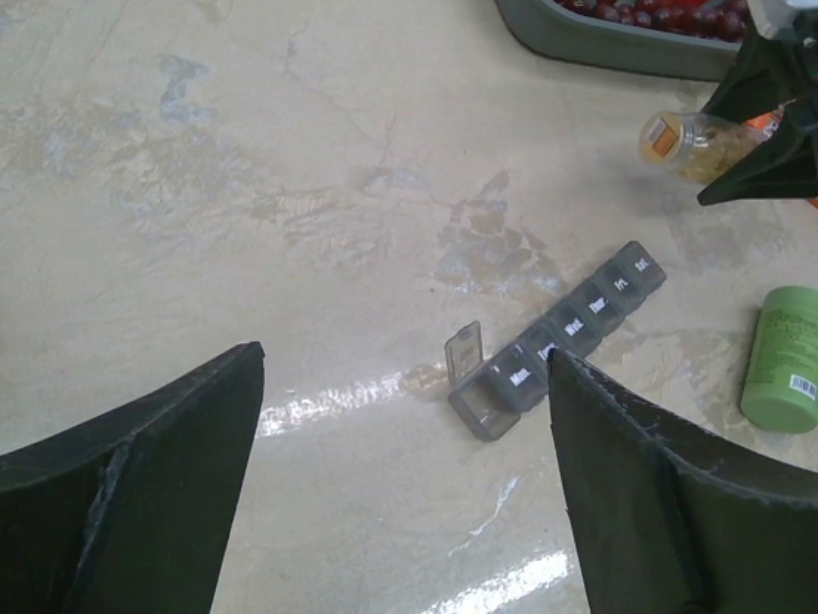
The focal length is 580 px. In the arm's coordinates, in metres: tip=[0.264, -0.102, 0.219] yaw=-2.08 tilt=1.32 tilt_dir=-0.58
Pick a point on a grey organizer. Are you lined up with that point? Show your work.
Grey organizer: pixel (500, 388)
Going straight down, the gripper lands at: (311, 464)
Gap right in the image ~ 0.108 m
Gap up in the image ~ 0.047 m
Image right, in the arm's axes = (cos(yaw), sin(yaw)) = (cos(-2.08), sin(-2.08)) = (-0.487, -0.873)
Image up, in the arm's axes = (-sin(yaw), cos(yaw)) = (0.873, -0.487)
Move = gap right * image right + gap up * image up = 0.108 * (-0.487, -0.873) + 0.047 * (0.873, -0.487) = (-0.012, -0.117) m
Goal = tip + move = (0.264, -0.102) + (-0.012, -0.117) = (0.252, -0.219) m
Length of the move = sqrt((-0.012)**2 + (-0.117)**2) = 0.118 m
Lined up (within 0.02 m)? 0.118 >= 0.02, so no
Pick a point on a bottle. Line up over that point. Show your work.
Bottle: pixel (697, 147)
Going straight down, the gripper lands at: (311, 464)
Gap right in the image ~ 0.234 m
Gap up in the image ~ 0.207 m
Image right, in the arm's axes = (cos(yaw), sin(yaw)) = (cos(-2.08), sin(-2.08)) = (-0.487, -0.873)
Image up, in the arm's axes = (-sin(yaw), cos(yaw)) = (0.873, -0.487)
Move = gap right * image right + gap up * image up = 0.234 * (-0.487, -0.873) + 0.207 * (0.873, -0.487) = (0.067, -0.305) m
Goal = tip + move = (0.264, -0.102) + (0.067, -0.305) = (0.331, -0.407) m
Length of the move = sqrt(0.067**2 + (-0.305)**2) = 0.312 m
Lined up to begin with (within 0.02 m)? 0.312 >= 0.02, so no
